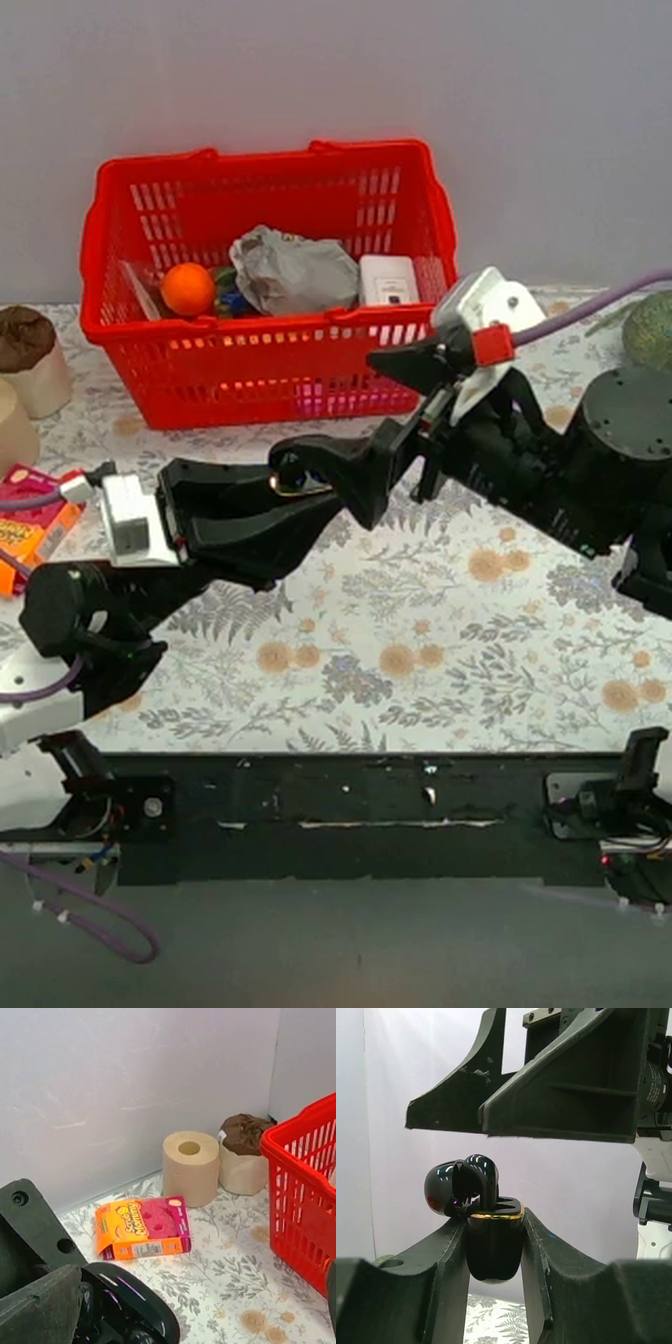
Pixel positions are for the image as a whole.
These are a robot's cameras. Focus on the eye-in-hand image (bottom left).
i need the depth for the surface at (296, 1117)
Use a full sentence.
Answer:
Along the camera's viewing axis, the surface at (296, 1117) is 630mm out.
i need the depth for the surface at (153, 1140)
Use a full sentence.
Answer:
Along the camera's viewing axis, the surface at (153, 1140) is 928mm out.
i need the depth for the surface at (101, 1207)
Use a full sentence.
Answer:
Along the camera's viewing axis, the surface at (101, 1207) is 804mm out.
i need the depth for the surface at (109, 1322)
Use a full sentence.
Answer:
Along the camera's viewing axis, the surface at (109, 1322) is 172mm out.
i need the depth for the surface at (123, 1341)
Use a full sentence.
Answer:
Along the camera's viewing axis, the surface at (123, 1341) is 167mm out.
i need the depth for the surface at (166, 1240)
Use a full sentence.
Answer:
Along the camera's viewing axis, the surface at (166, 1240) is 735mm out.
